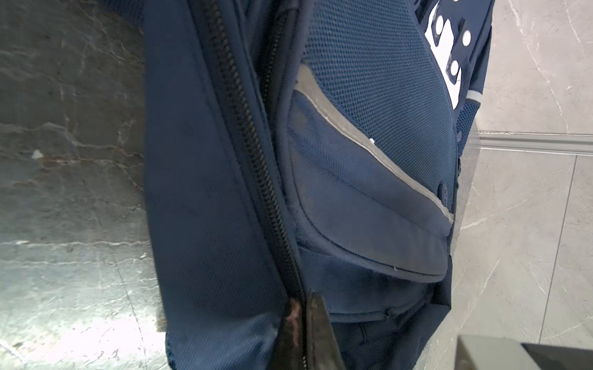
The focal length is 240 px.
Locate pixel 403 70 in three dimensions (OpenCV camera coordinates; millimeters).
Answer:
(67, -67, 143)

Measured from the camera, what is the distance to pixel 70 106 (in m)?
0.100

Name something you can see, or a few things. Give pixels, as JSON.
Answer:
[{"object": "black zipper", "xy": [247, 123]}]

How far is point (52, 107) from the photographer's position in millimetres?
97

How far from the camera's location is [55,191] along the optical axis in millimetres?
102

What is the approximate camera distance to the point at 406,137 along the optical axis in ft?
0.530

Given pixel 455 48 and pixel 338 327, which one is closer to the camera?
pixel 338 327

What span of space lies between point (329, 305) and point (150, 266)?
103 millimetres

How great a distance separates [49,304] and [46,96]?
0.081 meters

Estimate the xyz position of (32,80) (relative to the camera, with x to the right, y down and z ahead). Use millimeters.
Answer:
(-100, -37, 93)

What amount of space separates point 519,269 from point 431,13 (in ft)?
2.098

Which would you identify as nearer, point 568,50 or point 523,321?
point 568,50

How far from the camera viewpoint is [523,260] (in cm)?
53.7

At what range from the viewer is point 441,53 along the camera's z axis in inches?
7.81

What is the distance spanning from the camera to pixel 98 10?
10.0 cm

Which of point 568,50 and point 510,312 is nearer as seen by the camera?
point 568,50

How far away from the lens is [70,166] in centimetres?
10.4

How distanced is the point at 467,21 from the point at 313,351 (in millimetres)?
296
